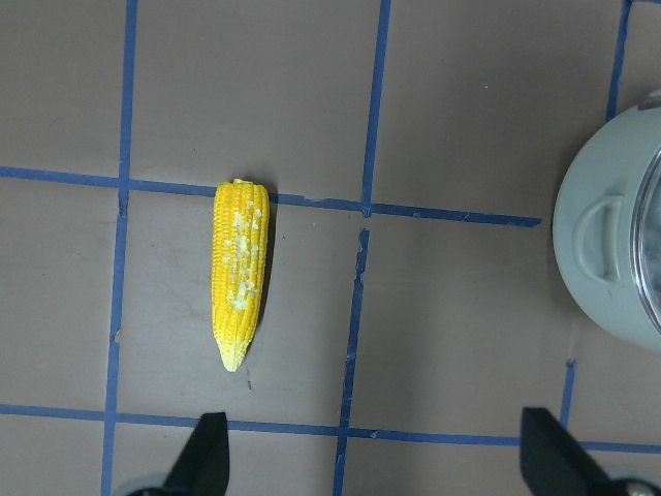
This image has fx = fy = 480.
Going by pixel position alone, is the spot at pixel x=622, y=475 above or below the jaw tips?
Below.
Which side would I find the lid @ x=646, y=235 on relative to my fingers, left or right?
Right.
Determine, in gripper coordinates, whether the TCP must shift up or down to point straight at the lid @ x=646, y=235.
Up.
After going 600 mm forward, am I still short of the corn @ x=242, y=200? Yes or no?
No.
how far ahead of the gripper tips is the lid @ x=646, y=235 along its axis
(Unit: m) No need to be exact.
0.22 m.
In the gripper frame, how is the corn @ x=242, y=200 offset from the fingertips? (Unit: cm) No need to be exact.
Left by 10 cm / up by 7 cm / forward by 29 cm.
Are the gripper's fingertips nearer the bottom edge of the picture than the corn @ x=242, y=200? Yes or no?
Yes.
